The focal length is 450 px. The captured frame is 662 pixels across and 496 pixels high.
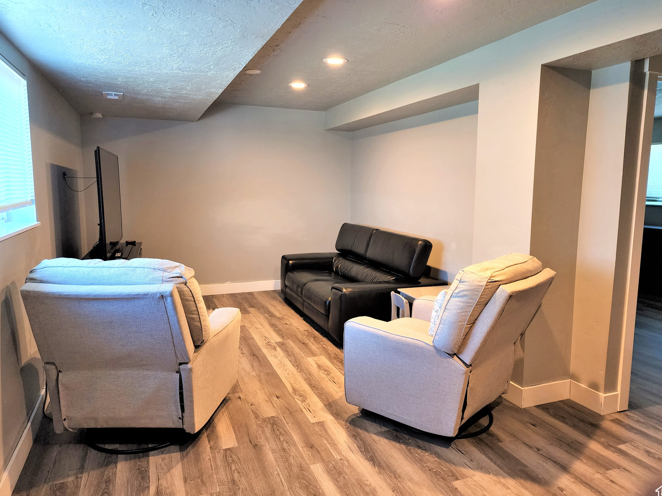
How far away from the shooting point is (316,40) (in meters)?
2.86

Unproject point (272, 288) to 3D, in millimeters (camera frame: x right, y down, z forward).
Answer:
(-765, 536, 5891)

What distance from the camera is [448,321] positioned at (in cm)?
211

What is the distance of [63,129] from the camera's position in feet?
12.3

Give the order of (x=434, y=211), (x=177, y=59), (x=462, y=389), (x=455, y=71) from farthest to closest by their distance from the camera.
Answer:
(x=434, y=211)
(x=455, y=71)
(x=177, y=59)
(x=462, y=389)

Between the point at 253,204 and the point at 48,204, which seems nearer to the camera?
the point at 48,204

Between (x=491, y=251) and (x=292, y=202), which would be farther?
(x=292, y=202)

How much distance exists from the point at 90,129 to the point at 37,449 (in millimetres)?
3691

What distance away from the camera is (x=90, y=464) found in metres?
2.17

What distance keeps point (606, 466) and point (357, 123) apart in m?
3.99

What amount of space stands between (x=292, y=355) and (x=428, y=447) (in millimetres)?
1546

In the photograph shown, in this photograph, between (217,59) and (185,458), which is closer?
(185,458)

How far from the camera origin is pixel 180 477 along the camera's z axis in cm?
209

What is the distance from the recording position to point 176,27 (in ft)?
6.90

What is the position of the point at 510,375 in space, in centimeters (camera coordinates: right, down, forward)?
(104, 74, 262)

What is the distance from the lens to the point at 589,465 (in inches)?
87.0

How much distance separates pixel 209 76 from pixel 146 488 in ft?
8.14

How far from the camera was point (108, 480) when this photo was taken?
6.77 ft

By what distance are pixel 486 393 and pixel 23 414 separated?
235 centimetres

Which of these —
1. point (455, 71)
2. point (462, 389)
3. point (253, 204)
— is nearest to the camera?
point (462, 389)

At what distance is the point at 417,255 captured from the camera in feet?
13.0

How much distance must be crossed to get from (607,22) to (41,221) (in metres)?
3.31

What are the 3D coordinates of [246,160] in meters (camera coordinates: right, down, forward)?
(-1.05, -1.09, 5.57)
